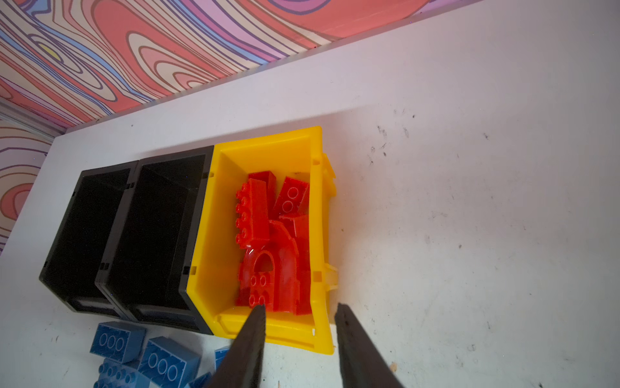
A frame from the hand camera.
- How far must the jaws travel forward to reach the level of the yellow container at pixel <289, 154>? (in centimetres) A rough figure will do.
- 16 cm.
- Distance and direction, both horizontal and vertical, from the gripper's aim to the yellow container at pixel <289, 154>? (in centimetres) A rough figure will do.
- Left by 1 cm / up by 2 cm.
